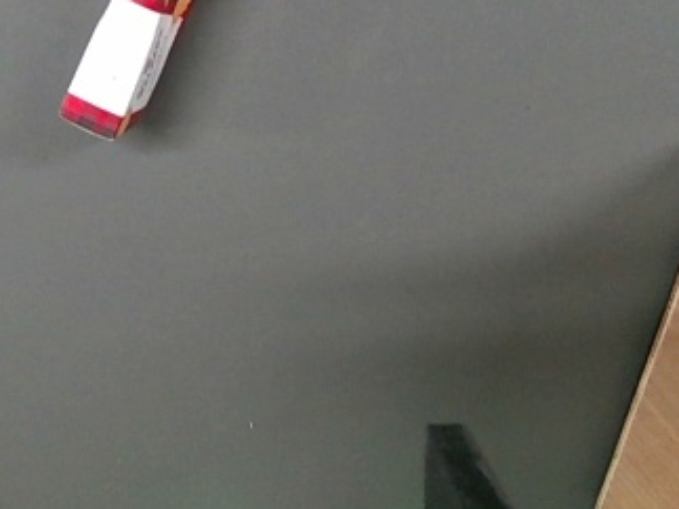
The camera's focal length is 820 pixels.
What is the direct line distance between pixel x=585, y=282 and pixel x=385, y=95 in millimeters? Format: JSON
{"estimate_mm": 223}
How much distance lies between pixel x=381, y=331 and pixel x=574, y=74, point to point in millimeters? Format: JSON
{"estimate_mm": 252}
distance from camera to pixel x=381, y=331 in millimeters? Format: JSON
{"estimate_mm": 684}
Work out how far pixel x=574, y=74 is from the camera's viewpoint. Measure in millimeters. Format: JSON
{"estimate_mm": 638}
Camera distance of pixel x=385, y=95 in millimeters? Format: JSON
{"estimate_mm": 630}
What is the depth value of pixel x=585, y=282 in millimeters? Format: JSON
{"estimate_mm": 687}
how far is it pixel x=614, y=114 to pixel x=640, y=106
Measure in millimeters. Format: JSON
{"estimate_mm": 20}
